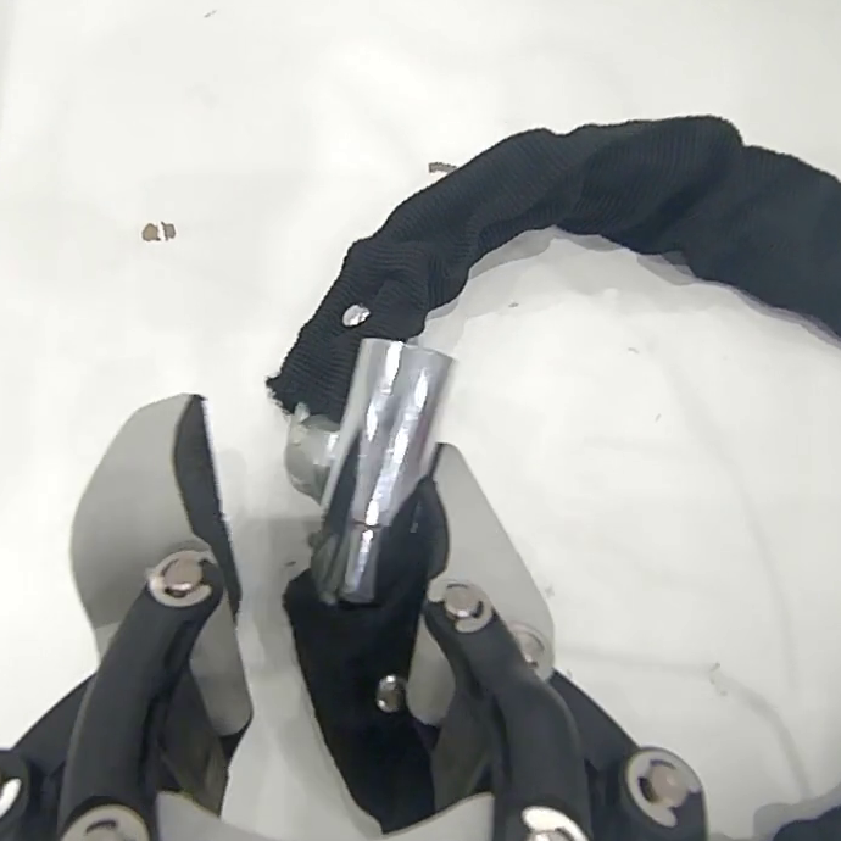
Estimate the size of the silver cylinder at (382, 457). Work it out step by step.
Real size ≈ 4.8 cm
Edges: (347, 601), (410, 346)
Size in the image = √((410 - 347)² + (601 - 346)²) = 263 px
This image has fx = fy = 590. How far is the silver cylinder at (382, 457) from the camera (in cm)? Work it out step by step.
Distance = focal length × real size / size in the image = 590 × 4.8 / 263 = 10.8 cm
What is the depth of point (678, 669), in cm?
11.9
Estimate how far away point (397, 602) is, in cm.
10.6
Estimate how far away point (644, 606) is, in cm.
12.2
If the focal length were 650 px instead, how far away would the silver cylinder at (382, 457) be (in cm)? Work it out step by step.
Distance = focal length × real size / size in the image = 650 × 4.8 / 263 = 11.9 cm
